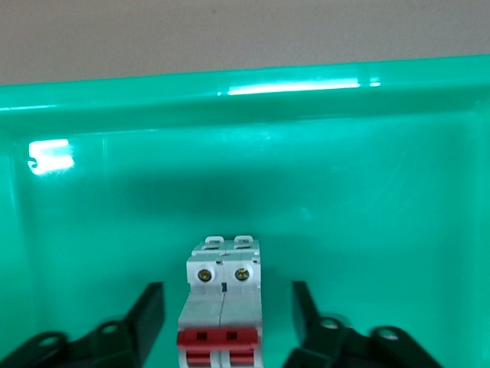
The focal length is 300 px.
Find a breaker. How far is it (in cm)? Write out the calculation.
Pixel: (223, 310)
Edges: (186, 301), (261, 301)
Apparent span = 261 - 186 = 75 px
Physical span: about 3.4 cm
Depth = focal length * physical span / apparent span = 300 * 3.4 / 75 = 13.6 cm
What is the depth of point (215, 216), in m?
0.18
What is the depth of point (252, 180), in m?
0.18
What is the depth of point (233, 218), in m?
0.18
